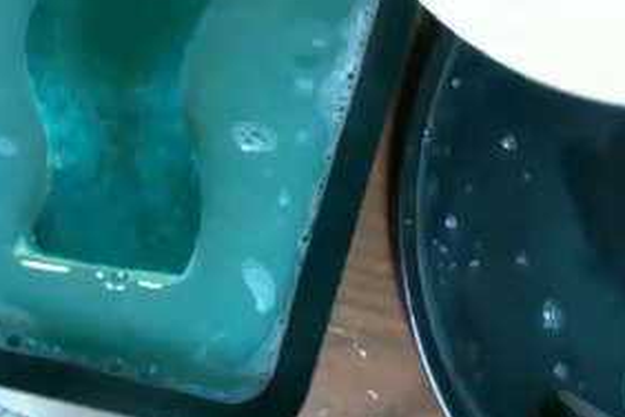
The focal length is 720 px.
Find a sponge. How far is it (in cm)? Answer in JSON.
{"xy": [114, 114], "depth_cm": 29.6}
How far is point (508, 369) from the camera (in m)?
0.337
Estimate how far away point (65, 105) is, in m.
0.293
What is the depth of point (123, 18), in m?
0.294
